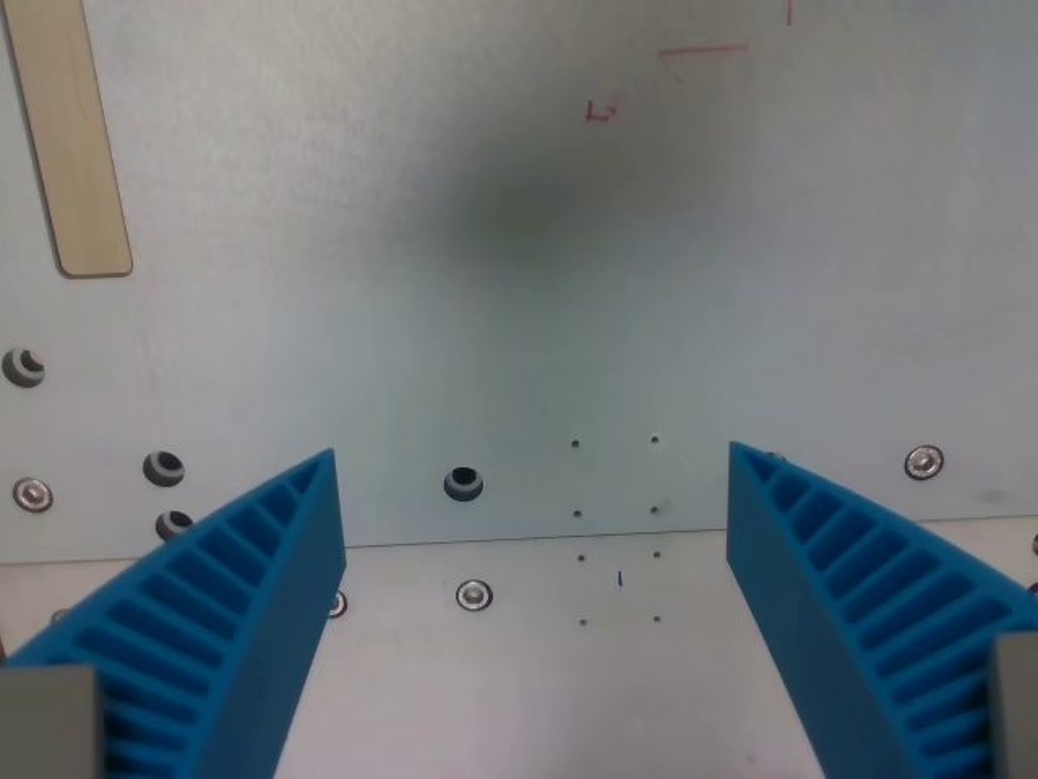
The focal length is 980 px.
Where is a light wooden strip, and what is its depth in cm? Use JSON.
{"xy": [68, 138], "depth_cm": 41.5}
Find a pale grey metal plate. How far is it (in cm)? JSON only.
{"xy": [536, 276], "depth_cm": 44.7}
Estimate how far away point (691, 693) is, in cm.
55.4
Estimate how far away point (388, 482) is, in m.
0.49
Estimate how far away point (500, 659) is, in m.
0.54
